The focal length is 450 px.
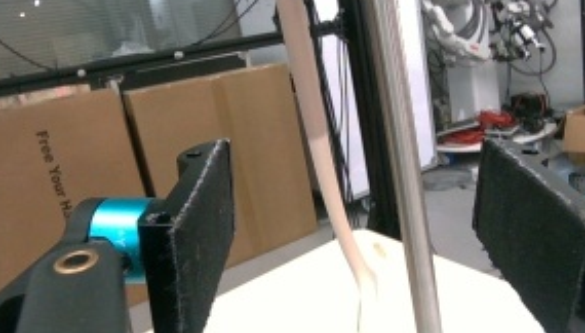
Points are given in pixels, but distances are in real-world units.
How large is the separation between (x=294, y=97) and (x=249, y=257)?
0.81 m

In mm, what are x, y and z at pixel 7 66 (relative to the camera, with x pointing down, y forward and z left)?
(-523, 2368, 1493)

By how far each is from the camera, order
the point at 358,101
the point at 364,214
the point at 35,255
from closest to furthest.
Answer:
the point at 358,101 < the point at 35,255 < the point at 364,214

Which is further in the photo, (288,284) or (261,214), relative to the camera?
(261,214)

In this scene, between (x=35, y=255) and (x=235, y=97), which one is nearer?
(x=35, y=255)

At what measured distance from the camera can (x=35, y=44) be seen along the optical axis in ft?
7.94

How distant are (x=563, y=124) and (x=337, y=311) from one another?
8.941 ft

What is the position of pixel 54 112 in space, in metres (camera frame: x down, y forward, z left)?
(-0.208, 1.722, 0.904)

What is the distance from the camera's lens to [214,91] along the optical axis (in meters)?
1.99

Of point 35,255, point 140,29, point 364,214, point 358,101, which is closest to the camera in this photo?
point 358,101

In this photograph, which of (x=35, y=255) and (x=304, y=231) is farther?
(x=304, y=231)

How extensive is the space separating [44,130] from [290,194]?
1100mm

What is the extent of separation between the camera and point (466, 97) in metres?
2.88

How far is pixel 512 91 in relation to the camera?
10.542 feet

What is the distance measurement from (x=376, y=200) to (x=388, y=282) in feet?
3.32

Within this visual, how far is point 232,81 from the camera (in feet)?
6.64

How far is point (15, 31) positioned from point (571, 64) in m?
3.33

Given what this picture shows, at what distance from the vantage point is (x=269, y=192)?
2179mm

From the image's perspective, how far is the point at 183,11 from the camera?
2.73 metres

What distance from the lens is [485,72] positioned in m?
2.84

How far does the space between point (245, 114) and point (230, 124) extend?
84 millimetres

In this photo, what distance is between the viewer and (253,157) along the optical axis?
2.11 metres

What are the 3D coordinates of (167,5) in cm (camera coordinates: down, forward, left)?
(-97.3, 268.6, 75.3)
